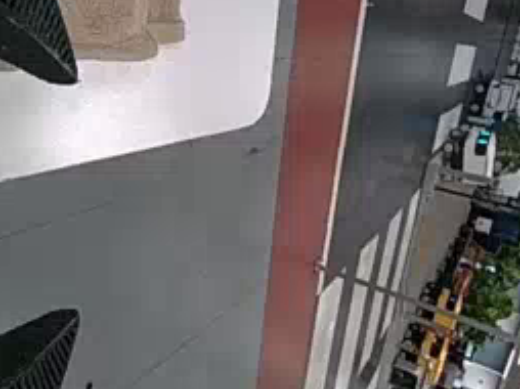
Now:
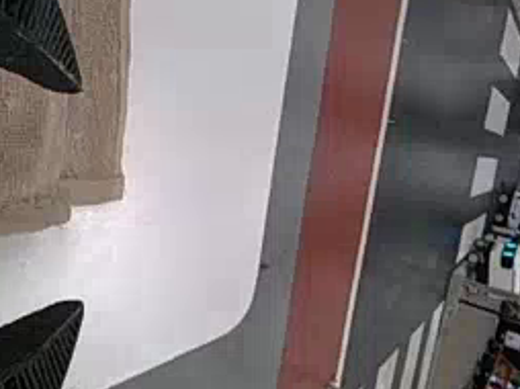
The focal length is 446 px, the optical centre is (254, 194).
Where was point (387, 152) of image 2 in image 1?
[367, 40]
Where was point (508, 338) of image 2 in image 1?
[479, 223]
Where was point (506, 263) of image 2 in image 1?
[480, 150]
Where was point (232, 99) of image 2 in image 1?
out of view
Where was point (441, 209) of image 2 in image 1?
[417, 100]
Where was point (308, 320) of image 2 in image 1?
[295, 205]
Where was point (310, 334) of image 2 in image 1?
[297, 219]
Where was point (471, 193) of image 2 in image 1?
[448, 82]
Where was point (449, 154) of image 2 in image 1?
[427, 41]
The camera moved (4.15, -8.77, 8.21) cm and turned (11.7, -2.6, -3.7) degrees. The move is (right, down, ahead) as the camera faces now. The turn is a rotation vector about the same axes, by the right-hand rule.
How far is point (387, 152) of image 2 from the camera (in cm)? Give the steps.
Match in image 1: (367, 40)
Lens distortion: small
Corrected for the turn = (367, 40) rotated by (-11.7, 2.6, 3.7) degrees = (390, 143)
Shift in y = 143 − 152 = -9 px, too small to triangulate
Estimated depth ≈ 305.9 cm
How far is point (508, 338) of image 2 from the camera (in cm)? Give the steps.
Match in image 1: (479, 223)
Lens distortion: small
Corrected for the turn = (479, 223) rotated by (-11.7, 2.6, 3.7) degrees = (509, 335)
Shift in y = 335 − 338 = -3 px, too small to triangulate
Estimated depth ≈ 1274.5 cm
